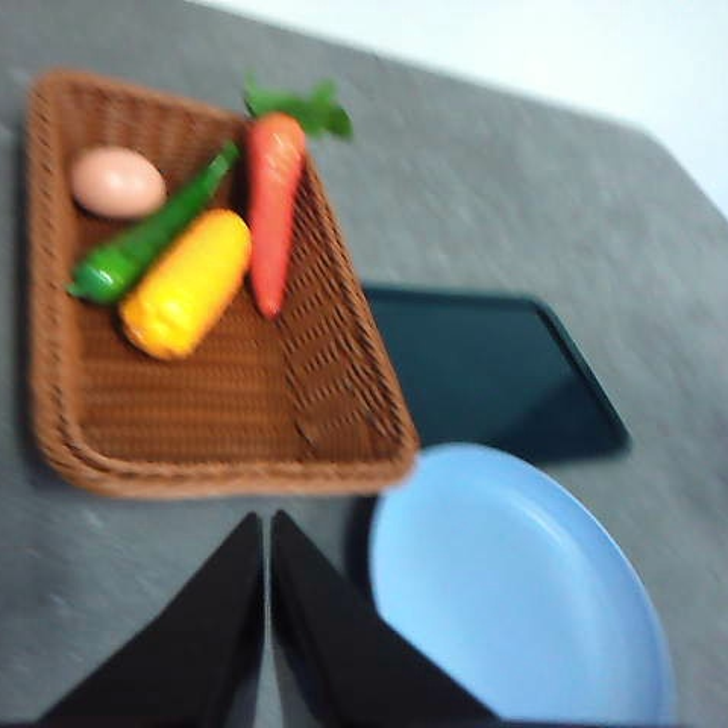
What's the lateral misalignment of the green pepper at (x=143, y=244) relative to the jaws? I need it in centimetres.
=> left: 7.5 cm
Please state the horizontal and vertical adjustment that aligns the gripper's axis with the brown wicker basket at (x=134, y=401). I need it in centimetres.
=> left: 7.5 cm and down: 8.1 cm
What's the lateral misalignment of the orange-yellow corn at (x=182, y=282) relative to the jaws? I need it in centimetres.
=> left: 4.8 cm
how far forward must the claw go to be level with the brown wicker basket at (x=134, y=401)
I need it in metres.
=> roughly 0.244 m
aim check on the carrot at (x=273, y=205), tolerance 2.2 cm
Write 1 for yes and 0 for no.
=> 1
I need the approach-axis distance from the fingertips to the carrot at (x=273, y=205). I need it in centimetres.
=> roughly 36.6 cm
